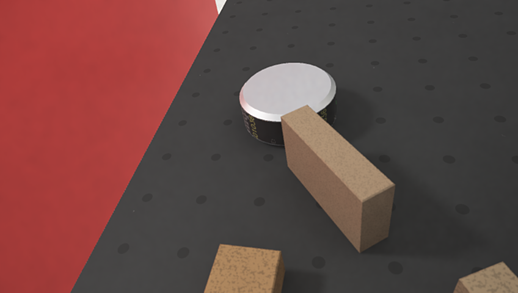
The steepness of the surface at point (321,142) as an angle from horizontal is 0 degrees.
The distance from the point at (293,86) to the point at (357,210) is 6 inches.
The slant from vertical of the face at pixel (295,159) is 0 degrees.
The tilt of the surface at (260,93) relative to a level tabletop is 0 degrees.
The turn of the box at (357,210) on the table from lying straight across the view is 63 degrees.
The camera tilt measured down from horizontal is 43 degrees.
